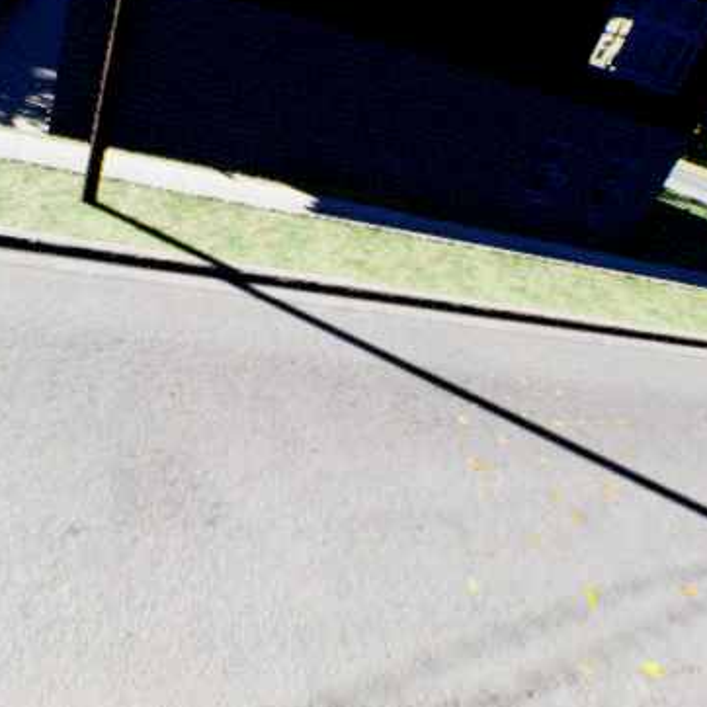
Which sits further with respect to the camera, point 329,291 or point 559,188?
point 559,188

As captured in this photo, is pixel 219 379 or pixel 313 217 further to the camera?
pixel 313 217

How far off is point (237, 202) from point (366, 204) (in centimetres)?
283

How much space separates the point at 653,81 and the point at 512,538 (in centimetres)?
1676

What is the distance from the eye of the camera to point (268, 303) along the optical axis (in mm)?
6554

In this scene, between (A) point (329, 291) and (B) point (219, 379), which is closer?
(B) point (219, 379)

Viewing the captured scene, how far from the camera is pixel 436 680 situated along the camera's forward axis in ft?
12.2

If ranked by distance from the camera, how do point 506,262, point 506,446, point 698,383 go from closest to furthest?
1. point 506,446
2. point 698,383
3. point 506,262

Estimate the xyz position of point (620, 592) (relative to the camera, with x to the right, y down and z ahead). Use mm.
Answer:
(1747, 1558, 4889)

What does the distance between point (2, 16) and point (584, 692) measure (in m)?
25.1

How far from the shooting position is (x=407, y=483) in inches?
195

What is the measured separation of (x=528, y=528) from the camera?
200 inches

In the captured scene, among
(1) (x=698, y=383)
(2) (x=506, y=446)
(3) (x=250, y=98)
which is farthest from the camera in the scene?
(3) (x=250, y=98)

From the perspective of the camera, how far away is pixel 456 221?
11555 millimetres

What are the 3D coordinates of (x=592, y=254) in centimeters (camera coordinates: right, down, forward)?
(455, -201, 1281)

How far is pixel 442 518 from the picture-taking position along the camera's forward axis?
4794mm

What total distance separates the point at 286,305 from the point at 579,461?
3.08 m

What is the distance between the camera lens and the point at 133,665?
3069 millimetres

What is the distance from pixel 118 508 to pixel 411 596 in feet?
5.96

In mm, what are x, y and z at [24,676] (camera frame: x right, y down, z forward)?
(-1458, 1400, 2818)

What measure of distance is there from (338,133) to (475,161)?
11.8ft

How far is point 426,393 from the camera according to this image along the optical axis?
6191 millimetres

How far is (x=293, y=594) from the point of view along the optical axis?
376 cm
